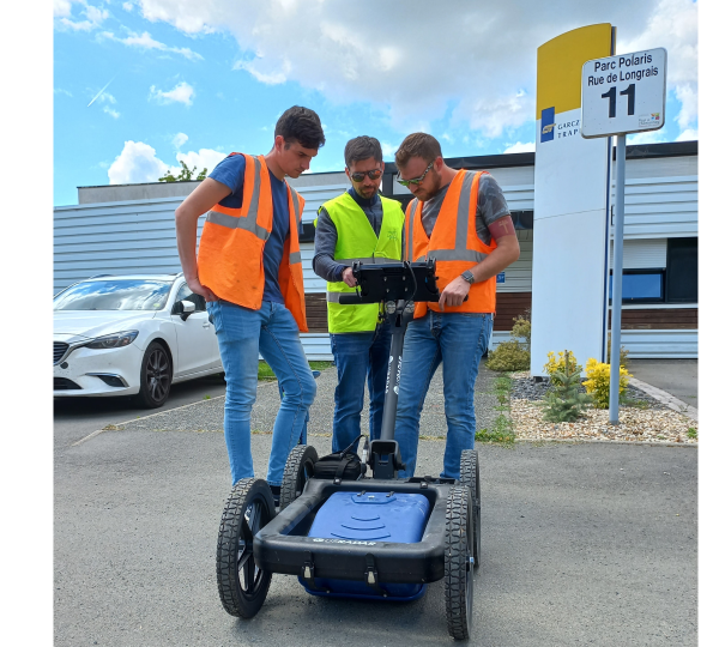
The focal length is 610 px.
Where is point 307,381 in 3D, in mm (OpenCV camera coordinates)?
(-290, 323, 3395)

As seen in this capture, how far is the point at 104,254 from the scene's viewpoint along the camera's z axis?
14.1 metres

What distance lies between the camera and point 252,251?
317 cm

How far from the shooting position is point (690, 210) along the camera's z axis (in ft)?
38.8

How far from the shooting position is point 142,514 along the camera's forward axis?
11.8ft

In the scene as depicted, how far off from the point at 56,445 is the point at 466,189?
433cm

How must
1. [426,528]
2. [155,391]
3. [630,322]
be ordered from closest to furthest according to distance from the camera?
[426,528], [155,391], [630,322]

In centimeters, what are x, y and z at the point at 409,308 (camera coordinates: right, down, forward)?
(24, -7, 291)

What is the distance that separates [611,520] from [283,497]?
1.93 m

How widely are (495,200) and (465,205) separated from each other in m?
0.15

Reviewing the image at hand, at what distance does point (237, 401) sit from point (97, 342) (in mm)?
4274

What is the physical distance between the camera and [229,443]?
124 inches

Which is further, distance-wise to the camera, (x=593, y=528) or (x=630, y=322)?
(x=630, y=322)

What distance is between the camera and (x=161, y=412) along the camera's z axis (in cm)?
680

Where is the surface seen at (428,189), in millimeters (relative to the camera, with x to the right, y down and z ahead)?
(361, -699, 3199)

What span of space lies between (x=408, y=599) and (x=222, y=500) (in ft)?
5.80

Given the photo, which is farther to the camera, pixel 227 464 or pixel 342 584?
pixel 227 464

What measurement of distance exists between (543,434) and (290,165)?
3506 millimetres

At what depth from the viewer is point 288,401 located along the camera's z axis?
3.36 metres

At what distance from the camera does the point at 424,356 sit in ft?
10.6

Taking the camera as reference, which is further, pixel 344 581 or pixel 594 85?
pixel 594 85

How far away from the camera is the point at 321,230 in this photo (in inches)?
146

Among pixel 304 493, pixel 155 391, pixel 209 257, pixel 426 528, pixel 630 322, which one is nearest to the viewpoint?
pixel 426 528
